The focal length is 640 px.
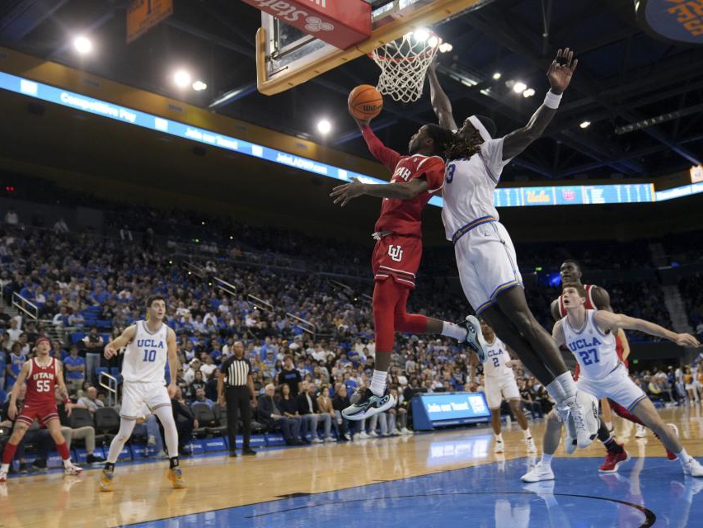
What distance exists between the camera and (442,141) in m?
4.57

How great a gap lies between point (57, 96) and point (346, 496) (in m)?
14.2

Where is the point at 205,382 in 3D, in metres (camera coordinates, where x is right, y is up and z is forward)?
(-2.87, -2.33, 12.73)

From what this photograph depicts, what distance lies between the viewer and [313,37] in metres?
6.34

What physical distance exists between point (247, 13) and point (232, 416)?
33.7 feet

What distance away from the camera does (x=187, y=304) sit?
16.9 m

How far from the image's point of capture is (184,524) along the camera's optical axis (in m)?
4.39

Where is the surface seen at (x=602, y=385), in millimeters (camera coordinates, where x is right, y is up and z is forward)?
(2201, -1068, 5635)

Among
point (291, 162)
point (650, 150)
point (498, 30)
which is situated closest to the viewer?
point (498, 30)

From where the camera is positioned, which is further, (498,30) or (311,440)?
(498,30)

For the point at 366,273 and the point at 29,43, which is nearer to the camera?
the point at 29,43

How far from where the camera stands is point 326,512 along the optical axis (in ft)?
14.9

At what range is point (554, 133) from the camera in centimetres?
2224

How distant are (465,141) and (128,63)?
16278 mm

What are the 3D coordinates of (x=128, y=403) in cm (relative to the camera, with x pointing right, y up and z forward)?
(-246, -154, 717)

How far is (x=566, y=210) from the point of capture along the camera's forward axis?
31.7 m

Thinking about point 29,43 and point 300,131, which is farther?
point 300,131

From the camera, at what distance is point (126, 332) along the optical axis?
283 inches

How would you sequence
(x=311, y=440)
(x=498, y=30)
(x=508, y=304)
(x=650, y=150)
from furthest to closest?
(x=650, y=150)
(x=498, y=30)
(x=311, y=440)
(x=508, y=304)

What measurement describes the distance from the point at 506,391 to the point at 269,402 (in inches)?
204

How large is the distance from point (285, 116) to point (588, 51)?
9707mm

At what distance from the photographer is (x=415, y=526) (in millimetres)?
3905

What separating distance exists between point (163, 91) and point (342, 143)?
688 cm
